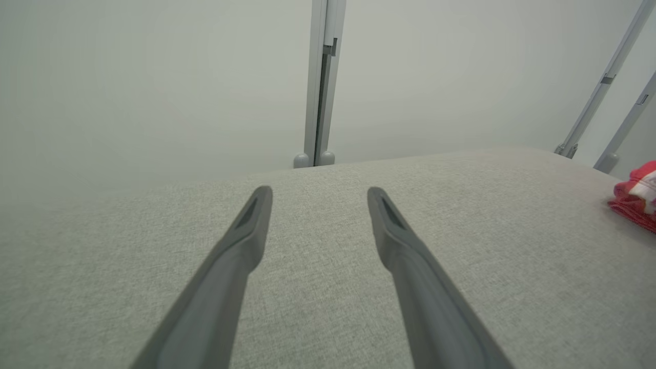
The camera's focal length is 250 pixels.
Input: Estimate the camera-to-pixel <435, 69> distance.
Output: Approximately 0.637 metres.
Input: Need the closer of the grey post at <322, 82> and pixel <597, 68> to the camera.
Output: The grey post at <322, 82>.
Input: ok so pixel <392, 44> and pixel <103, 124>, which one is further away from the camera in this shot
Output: Pixel <392, 44>.
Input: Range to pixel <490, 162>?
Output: Approximately 0.390 metres.
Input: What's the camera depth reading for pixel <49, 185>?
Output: Approximately 0.461 metres.
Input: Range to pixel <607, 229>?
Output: Approximately 0.256 metres.
